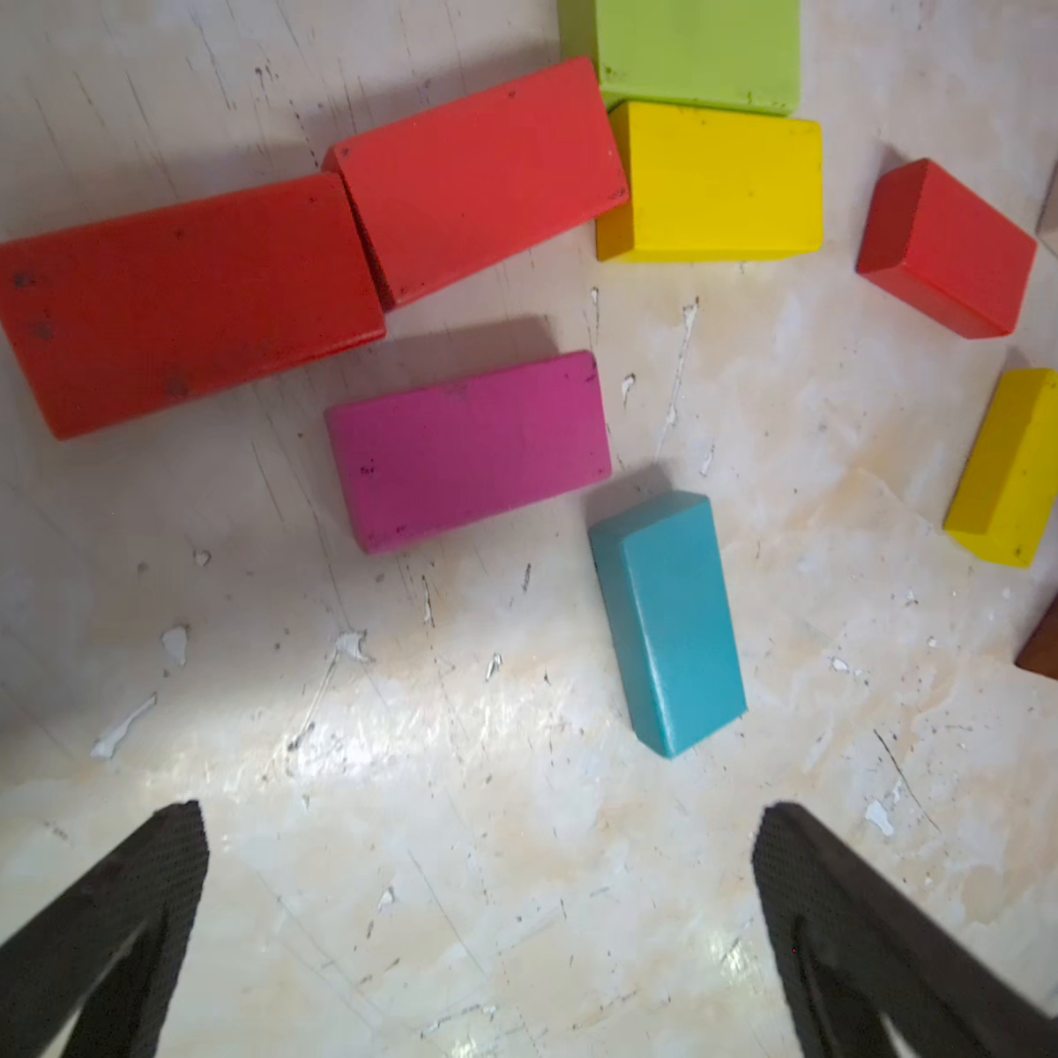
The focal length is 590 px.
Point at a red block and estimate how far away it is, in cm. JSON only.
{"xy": [163, 306], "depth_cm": 10.1}
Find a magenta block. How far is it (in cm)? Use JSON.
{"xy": [451, 453], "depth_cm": 12.3}
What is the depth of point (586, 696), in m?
0.16
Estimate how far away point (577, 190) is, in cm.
12.7
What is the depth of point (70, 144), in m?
0.10
